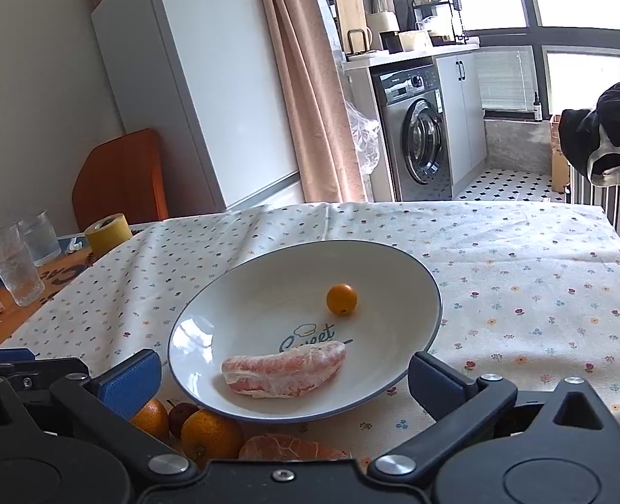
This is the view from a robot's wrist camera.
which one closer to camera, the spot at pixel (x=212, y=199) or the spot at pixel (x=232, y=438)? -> The spot at pixel (x=232, y=438).
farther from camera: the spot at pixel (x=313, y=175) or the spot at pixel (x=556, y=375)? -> The spot at pixel (x=313, y=175).
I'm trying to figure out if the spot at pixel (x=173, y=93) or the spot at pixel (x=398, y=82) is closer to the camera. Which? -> The spot at pixel (x=173, y=93).
